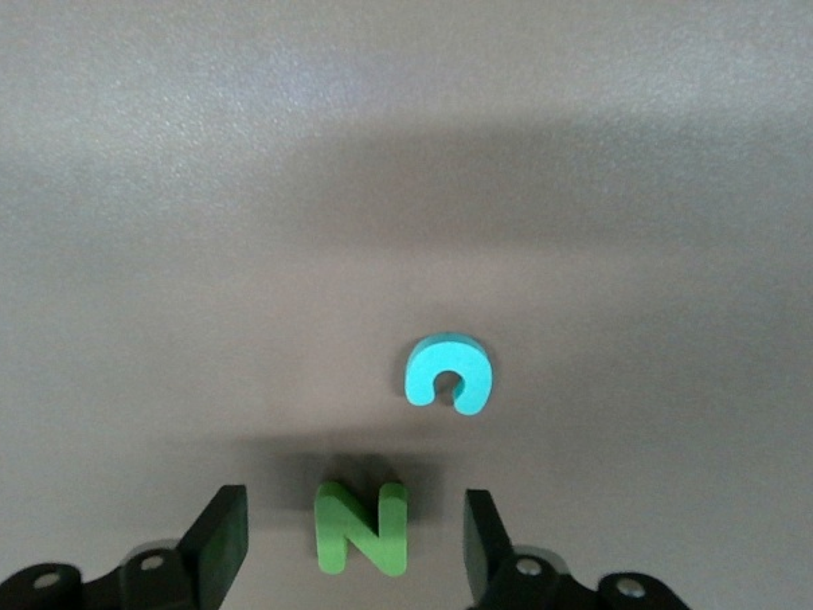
Does pointing the jaws straight at the small C-shaped letter at (444,352) require an upward or a downward shift in the gripper camera image? Reply in plain English.
That's a move up.
what correction lines the end effector up with the green letter at (343,520)? horizontal and vertical
Reply in plain English.
Translate 0.4 cm left and 0.1 cm up.
Give me the side offset to the small C-shaped letter at (444,352), measured from the fingertips. Reply in plain English.
Something like 2.6 cm right.
